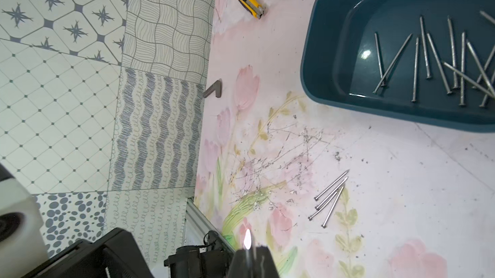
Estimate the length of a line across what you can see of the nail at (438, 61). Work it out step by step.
True size: about 7.2 cm
Endpoints: (428, 32), (450, 94)
Size in pixels = sqrt((450 - 428)^2 + (94 - 32)^2) = 66 px
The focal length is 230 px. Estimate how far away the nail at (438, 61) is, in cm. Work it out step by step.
Distance from the camera = focal length * true size / size in pixels = 230 * 7.2 / 66 = 25.1 cm
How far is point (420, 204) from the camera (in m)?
0.256
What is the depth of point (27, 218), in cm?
13.1
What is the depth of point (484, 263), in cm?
21.2
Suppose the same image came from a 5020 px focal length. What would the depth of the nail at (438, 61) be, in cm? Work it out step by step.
Distance from the camera = focal length * true size / size in pixels = 5020 * 7.2 / 66 = 547.6 cm
